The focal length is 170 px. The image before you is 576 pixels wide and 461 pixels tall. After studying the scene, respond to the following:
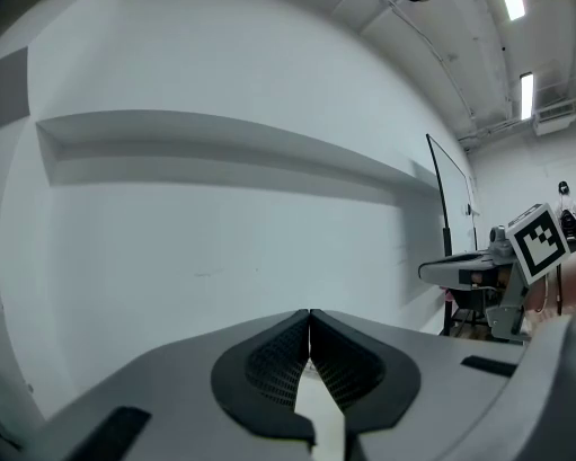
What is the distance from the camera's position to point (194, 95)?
0.386 meters

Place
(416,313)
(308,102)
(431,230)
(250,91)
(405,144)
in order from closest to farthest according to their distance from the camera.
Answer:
(250,91) → (308,102) → (405,144) → (416,313) → (431,230)

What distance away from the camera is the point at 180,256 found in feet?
1.601

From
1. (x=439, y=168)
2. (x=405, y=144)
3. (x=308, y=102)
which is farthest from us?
(x=405, y=144)

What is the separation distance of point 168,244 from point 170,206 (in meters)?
0.115

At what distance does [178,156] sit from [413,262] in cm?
143.6

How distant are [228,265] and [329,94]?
0.824 meters

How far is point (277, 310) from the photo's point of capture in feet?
1.945

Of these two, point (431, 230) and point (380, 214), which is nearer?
point (380, 214)

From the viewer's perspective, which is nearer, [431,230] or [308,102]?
[308,102]

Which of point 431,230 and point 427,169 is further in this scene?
point 431,230

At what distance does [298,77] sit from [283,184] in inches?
18.39

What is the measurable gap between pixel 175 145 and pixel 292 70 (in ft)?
1.820

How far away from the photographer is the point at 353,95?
27.54 inches

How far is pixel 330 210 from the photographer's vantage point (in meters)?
0.739

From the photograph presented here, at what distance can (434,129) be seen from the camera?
1372 millimetres

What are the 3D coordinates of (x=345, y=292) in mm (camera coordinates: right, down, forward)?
(259, 288, 728)

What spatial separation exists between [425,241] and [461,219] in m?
0.339

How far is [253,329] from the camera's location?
8.4cm

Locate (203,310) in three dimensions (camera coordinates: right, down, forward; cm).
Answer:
(-27.2, 25.4, 49.5)

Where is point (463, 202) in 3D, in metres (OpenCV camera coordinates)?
(1.538, -0.236, 1.032)

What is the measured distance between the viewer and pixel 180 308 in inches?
18.42

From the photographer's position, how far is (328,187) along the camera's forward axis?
74.8 cm
